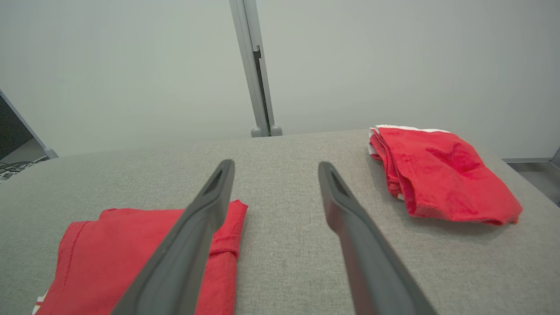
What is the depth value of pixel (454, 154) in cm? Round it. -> Approximately 26 cm.
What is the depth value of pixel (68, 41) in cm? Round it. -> Approximately 66 cm.
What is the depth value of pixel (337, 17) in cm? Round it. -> Approximately 55 cm.
